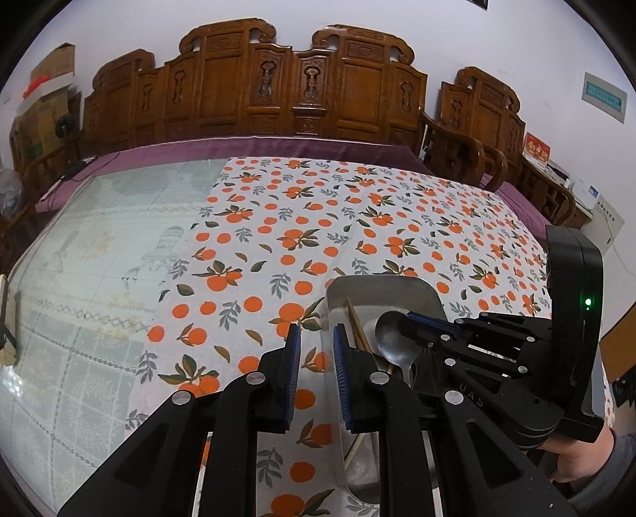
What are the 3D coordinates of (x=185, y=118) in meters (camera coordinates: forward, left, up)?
(0.959, 0.694, 0.795)

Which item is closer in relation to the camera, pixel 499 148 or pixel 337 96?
pixel 337 96

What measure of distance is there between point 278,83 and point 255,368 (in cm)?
123.2

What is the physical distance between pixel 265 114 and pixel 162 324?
3.702 feet

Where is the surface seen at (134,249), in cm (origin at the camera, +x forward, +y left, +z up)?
(31.5, 29.7, 3.4)

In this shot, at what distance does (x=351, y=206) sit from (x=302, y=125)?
2.820ft

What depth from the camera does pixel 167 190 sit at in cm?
43.8

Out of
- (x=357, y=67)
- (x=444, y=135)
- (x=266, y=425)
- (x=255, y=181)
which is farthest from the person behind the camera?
(x=357, y=67)

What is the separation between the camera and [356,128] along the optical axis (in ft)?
3.481

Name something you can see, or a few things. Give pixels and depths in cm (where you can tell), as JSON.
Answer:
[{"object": "metal tray", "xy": [421, 292], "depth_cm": 25.3}, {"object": "tablecloth", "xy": [357, 222], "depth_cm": 39.4}, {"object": "glass-topped table", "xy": [99, 259]}, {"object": "metal spoon", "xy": [392, 338], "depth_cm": 22.1}]

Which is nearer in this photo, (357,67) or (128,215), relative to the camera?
(128,215)

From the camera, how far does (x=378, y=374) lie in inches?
3.14

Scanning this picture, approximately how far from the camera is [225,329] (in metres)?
0.245

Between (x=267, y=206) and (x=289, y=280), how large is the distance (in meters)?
0.170

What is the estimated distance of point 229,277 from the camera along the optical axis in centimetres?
29.2

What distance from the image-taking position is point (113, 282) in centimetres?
26.7

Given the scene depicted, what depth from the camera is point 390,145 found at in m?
1.086

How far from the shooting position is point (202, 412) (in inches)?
2.66
